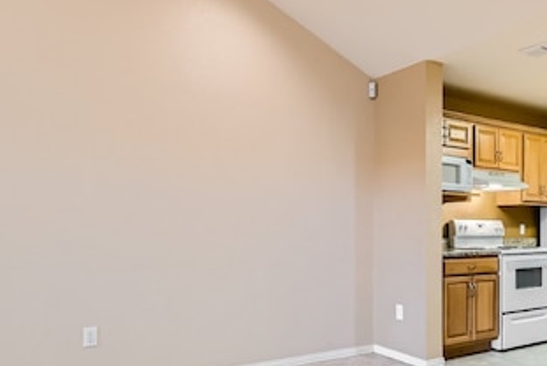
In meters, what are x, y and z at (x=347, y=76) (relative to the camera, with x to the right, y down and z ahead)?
(0.67, -0.92, 4.31)

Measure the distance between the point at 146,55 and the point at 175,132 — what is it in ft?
1.79

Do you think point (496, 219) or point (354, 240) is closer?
point (354, 240)

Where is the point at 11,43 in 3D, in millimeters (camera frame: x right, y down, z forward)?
(-1530, -817, 3240)

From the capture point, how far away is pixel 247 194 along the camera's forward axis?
12.5ft

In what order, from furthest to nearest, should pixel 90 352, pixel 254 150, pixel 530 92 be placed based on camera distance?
pixel 530 92
pixel 254 150
pixel 90 352

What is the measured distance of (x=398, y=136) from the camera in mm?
4082

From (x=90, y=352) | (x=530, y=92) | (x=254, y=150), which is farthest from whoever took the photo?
(x=530, y=92)

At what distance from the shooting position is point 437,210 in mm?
3759

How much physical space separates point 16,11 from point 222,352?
8.46 ft

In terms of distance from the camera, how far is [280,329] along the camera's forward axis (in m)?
3.85

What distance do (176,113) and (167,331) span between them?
1536 mm

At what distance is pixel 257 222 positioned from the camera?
384cm

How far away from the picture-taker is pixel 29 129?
10.6 feet

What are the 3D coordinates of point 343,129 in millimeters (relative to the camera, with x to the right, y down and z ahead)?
(631, -455, 4242)

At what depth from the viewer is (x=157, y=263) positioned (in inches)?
138

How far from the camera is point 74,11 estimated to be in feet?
11.2

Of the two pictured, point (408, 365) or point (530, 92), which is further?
point (530, 92)

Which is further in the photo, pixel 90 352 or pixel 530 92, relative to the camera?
pixel 530 92

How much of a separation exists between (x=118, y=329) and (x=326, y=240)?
1.72m

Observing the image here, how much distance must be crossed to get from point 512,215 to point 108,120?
14.0ft

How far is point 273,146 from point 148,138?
945mm

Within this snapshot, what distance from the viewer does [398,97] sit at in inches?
162
